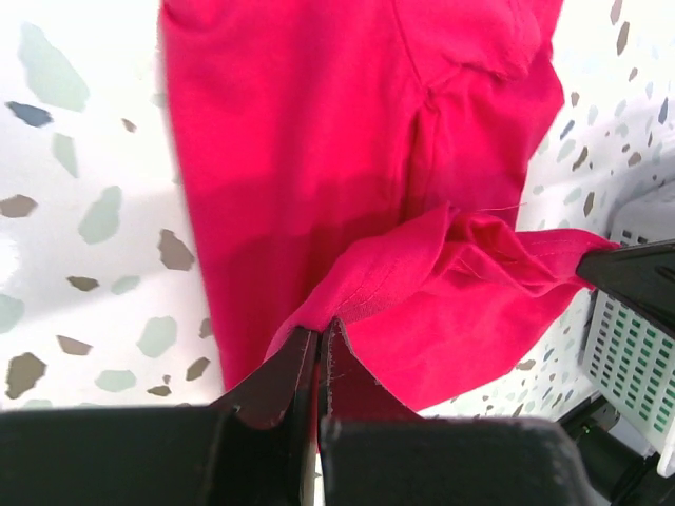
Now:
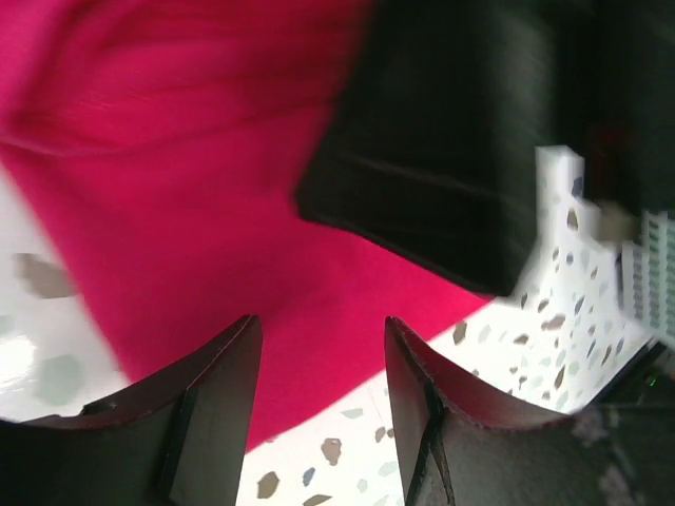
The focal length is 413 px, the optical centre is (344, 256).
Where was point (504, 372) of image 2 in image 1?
[478, 398]
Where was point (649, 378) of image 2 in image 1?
[584, 427]
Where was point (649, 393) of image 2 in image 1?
[582, 438]
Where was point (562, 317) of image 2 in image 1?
[533, 362]
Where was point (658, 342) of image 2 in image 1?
[601, 396]
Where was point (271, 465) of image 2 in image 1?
hidden
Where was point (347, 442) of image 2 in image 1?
hidden
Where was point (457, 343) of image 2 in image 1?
hidden
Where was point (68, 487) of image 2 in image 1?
on the gripper
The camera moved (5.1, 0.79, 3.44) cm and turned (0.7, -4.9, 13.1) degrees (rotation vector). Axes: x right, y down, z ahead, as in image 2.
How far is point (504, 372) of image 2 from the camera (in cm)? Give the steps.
Match in image 1: (478, 398)
Lens distortion: small
With the camera's turn undone = (478, 398) rotated by (-0.7, 4.9, -13.1) degrees = (549, 369)
Shift in x = 549 − 504 = 45 px
Pixels from centre = 549 − 344 = 205 px
Depth = (focal length × move right − pixels from centre × move ahead) / shift = (413 × 5.1 − 205 × 3.44) / 45 = (2106.3 − 705.2) / 45 = 1401.1 / 45 = 31.1 cm
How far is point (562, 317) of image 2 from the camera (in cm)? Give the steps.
Match in image 1: (533, 362)
Lens distortion: small
With the camera's turn undone = (533, 362) rotated by (-0.7, 4.9, -13.1) degrees = (599, 320)
Shift in x = 599 − 562 = 37 px
Pixels from centre = 599 − 344 = 255 px
Depth = (focal length × move right − pixels from centre × move ahead) / shift = (413 × 5.1 − 255 × 3.44) / 37 = (2106.3 − 877.2) / 37 = 1229.1 / 37 = 33.2 cm
